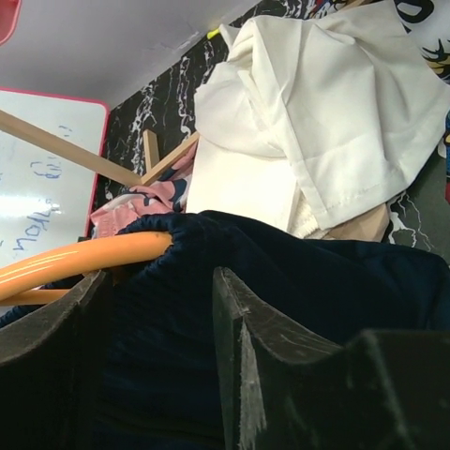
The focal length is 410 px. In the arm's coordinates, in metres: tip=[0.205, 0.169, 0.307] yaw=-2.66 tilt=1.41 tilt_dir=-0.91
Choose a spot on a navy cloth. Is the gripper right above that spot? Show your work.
Navy cloth: pixel (349, 286)
Where the gripper would land: (161, 277)
Offset right in the picture ≈ 0.003 m
Offset up in the picture ≈ 0.029 m (measured parallel to the ground, though from here the point appears below the landing spot)
Picture right, in the arm's axes = (cos(yaw), sin(yaw)) = (cos(-2.66), sin(-2.66)) = (-0.886, -0.463)
Picture up, in the arm's axes = (-sin(yaw), cos(yaw)) = (0.463, -0.886)
Move = offset right · picture right + offset up · picture up = 0.003 · (-0.886, -0.463) + 0.029 · (0.463, -0.886) = (0.011, -0.027) m
Target = tip + move = (0.205, 0.169) + (0.011, -0.027) = (0.216, 0.142) m
Distance to move = √(0.011² + (-0.027)²) = 0.029 m
Lined up (within 0.02 m)? 0.029 ≥ 0.02, so no
